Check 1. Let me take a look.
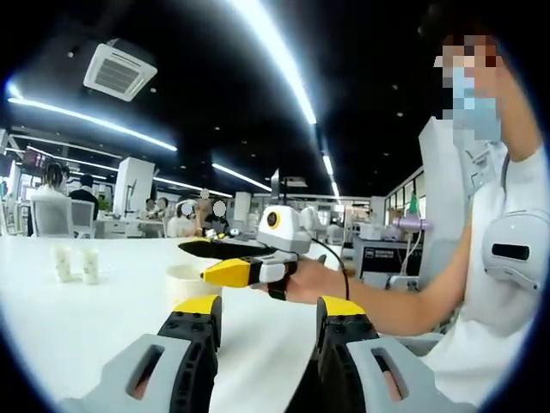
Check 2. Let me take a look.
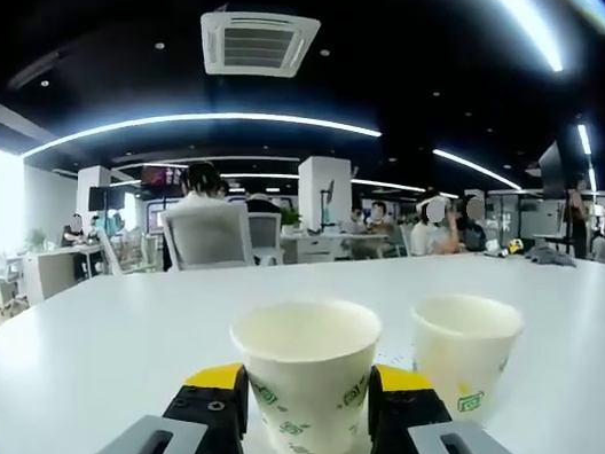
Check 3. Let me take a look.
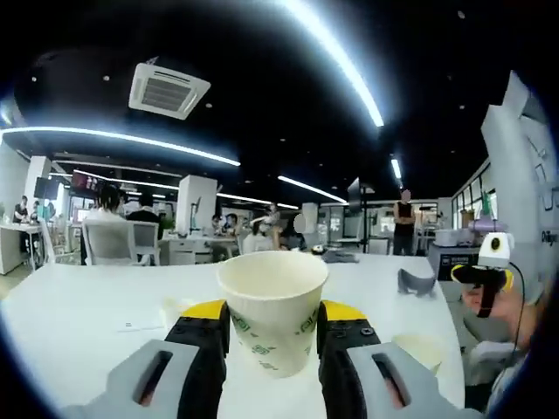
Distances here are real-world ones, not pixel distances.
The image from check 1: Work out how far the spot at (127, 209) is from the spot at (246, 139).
Close to 10.0 feet.
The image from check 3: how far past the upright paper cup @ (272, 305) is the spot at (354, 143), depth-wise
It's 10.1 feet farther away.
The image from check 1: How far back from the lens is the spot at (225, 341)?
About 0.8 feet.
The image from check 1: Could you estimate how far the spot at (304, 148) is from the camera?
That's 12.5 feet.
